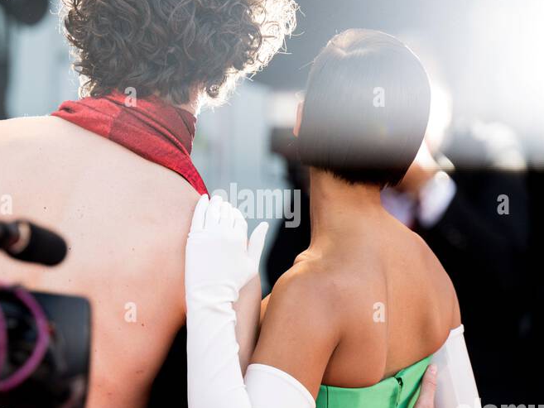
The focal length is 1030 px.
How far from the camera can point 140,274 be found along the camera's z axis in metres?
2.17

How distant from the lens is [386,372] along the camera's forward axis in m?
2.23

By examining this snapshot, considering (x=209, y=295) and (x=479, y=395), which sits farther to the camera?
(x=479, y=395)

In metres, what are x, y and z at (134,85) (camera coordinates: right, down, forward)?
(-0.30, -0.26, 2.27)

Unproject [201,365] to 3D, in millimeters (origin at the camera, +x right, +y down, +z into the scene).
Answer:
(-141, 324, 2051)

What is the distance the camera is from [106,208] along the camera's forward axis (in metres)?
2.18

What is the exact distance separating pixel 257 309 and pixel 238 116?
1.94 ft

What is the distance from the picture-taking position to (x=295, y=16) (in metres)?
2.59

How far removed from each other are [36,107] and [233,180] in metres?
0.52

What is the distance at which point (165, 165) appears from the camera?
2.22 m

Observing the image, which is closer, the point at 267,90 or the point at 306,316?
the point at 306,316

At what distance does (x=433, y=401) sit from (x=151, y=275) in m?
0.70

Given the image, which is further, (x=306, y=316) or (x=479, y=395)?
(x=479, y=395)

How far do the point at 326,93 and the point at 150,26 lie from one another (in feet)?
1.35

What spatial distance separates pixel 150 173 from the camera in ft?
7.26

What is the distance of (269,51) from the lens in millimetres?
2432

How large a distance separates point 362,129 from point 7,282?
2.64 ft

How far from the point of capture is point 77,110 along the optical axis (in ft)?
7.40

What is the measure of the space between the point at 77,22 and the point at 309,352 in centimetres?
91

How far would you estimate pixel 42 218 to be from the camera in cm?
218

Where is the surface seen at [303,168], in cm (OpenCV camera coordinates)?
(7, -8, 237)
